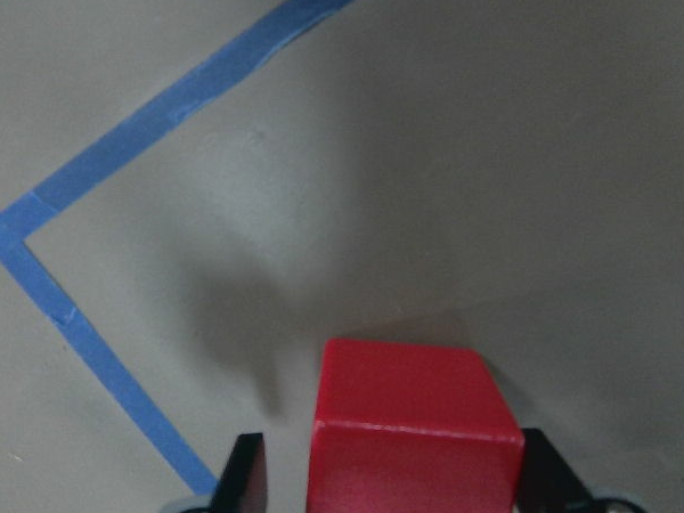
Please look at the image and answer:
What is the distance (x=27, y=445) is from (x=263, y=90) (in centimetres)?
14.1

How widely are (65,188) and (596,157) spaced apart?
6.09 inches

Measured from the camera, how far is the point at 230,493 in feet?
0.386

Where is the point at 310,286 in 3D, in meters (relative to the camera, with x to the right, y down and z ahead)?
(-0.010, 0.009, 0.162)

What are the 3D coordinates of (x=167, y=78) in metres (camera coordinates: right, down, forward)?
(-0.049, -0.050, 0.148)

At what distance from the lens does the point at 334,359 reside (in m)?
0.148

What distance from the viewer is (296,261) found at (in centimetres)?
16.0

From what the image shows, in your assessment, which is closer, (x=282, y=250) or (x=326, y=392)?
(x=326, y=392)

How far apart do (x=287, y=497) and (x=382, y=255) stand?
91mm

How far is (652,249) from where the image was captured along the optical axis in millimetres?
158

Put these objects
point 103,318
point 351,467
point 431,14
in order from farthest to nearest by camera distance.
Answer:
point 103,318 > point 431,14 > point 351,467

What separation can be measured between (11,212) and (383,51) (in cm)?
11.8

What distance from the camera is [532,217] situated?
0.156 meters

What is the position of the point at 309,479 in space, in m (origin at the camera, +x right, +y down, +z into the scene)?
(-0.008, 0.052, 0.122)

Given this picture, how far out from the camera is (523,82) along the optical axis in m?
0.147

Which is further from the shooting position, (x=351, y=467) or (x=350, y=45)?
(x=350, y=45)

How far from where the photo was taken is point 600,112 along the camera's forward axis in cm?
14.9

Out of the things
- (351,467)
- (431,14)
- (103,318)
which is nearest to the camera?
(351,467)

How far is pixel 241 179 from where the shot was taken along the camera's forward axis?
15.5 centimetres

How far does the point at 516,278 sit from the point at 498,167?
0.113ft

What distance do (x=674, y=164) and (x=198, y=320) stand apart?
0.488 feet

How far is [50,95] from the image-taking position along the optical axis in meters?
0.150

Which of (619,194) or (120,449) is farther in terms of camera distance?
(120,449)
